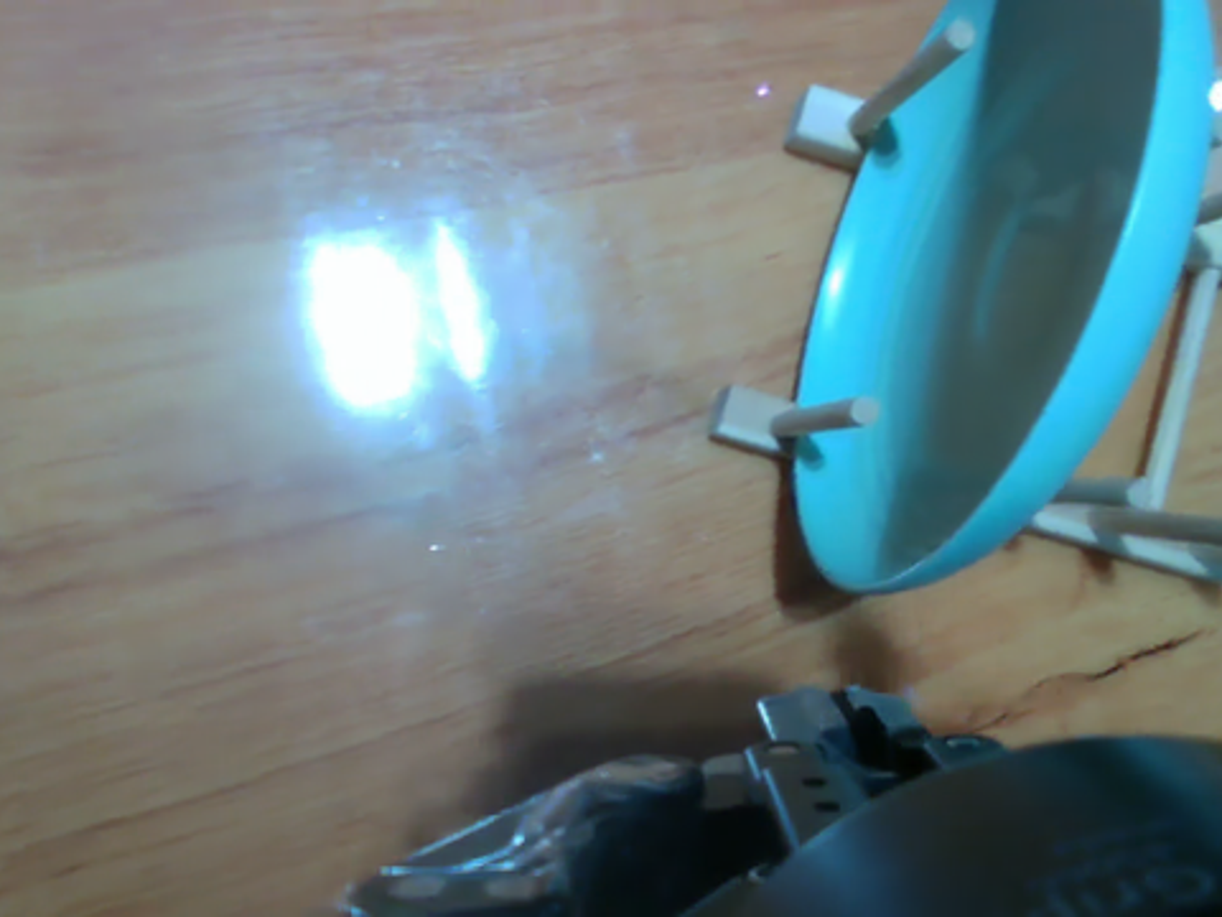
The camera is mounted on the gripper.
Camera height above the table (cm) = 42.2
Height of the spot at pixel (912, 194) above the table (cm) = 3.1
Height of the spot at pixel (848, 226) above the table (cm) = 1.6
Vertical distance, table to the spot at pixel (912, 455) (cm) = 6.0
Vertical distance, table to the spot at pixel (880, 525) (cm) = 6.1
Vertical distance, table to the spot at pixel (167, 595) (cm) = 0.0
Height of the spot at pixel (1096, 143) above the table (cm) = 11.8
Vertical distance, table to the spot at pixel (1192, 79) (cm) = 20.0
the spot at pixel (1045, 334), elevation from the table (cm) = 11.5
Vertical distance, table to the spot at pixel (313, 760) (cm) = 0.0
